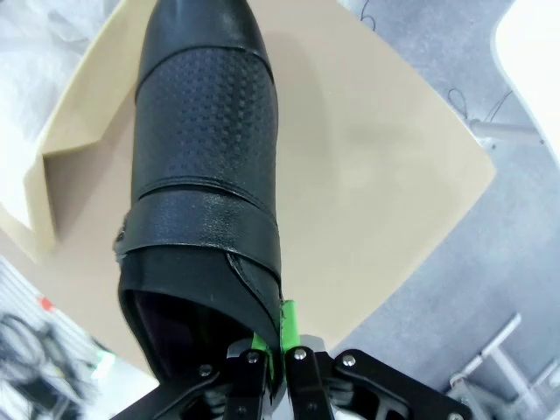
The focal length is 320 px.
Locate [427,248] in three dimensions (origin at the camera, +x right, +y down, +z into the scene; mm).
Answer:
(191, 39, 383)

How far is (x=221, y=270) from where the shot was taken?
0.103m

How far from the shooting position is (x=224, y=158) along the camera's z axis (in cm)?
11.5

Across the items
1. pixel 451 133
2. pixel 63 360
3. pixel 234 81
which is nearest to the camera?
pixel 234 81

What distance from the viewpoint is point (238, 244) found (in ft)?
0.353

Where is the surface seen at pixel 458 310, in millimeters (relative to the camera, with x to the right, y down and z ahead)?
(925, 478, 1434)

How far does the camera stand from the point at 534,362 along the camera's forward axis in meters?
1.563

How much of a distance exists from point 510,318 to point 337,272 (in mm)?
1731

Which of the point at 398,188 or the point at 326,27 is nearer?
the point at 326,27

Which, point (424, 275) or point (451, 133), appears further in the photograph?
point (424, 275)

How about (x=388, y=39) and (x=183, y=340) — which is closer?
(x=183, y=340)

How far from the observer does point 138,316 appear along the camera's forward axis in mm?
116

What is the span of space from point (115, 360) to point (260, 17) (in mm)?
711

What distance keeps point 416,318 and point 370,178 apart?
1.346 meters

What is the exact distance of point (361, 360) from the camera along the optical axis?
0.097 m

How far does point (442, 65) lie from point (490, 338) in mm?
1494

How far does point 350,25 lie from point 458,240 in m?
1.310

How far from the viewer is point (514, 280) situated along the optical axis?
138.2 cm

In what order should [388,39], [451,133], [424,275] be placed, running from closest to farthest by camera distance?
[451,133] < [388,39] < [424,275]

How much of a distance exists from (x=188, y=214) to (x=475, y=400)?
6.370ft

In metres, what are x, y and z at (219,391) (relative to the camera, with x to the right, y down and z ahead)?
(-0.020, 0.056, 0.092)

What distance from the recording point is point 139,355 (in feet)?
1.500

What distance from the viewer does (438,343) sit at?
4.895 ft
